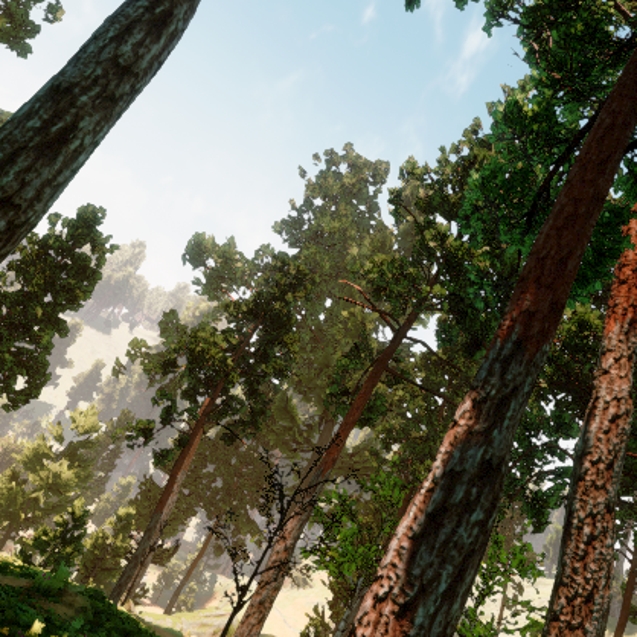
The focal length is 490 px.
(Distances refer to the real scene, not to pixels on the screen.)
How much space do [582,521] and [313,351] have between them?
51.5m

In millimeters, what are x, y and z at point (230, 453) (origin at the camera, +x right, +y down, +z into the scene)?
(-9453, 15041, 60480)

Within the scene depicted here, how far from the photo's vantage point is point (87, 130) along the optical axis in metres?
6.98

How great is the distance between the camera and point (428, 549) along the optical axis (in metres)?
3.14

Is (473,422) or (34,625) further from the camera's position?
(34,625)

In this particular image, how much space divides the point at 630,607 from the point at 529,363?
142ft

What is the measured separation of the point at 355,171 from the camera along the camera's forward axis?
217 ft

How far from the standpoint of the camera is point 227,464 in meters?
61.2

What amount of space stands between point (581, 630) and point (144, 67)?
39.9 ft

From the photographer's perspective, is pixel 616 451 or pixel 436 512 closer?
pixel 436 512

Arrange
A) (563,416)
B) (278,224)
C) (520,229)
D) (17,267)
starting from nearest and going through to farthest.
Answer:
1. (520,229)
2. (563,416)
3. (17,267)
4. (278,224)

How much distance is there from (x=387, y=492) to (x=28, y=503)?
1521 inches

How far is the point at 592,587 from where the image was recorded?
920 centimetres

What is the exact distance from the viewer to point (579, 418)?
3050 cm

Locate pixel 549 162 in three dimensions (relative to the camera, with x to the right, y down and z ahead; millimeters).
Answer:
(3835, -2590, 7374)

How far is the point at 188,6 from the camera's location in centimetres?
775

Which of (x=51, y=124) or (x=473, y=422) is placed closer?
(x=473, y=422)

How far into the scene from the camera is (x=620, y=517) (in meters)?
34.6

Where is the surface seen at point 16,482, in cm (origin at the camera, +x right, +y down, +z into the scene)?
(-2788, 1489, 5286)

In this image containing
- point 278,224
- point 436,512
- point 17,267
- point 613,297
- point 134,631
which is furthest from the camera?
point 278,224

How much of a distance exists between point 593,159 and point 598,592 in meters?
8.55

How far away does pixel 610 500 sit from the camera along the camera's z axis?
9.66m

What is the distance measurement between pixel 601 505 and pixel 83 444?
5303 cm
